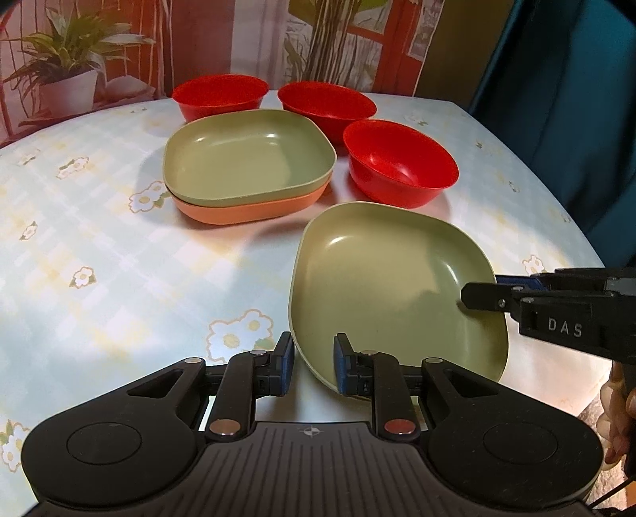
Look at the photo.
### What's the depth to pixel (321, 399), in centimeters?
16.5 cm.

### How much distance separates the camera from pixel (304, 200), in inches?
9.0 in.

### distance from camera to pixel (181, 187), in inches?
9.2 in.

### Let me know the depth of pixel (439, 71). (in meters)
0.516 m.

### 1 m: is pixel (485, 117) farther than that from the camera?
No.

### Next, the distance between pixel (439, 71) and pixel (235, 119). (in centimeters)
52.4 cm.

